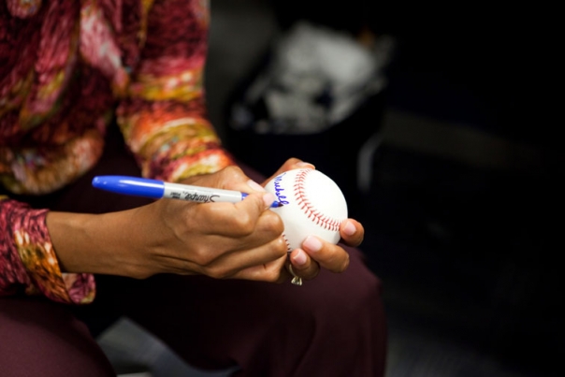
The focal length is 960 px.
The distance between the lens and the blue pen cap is 74 centimeters.
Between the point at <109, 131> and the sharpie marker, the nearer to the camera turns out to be the sharpie marker.
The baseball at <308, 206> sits 84 centimeters from the camera.
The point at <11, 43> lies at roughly 88 centimeters from the camera.
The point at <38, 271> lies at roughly 87 centimeters from the camera.
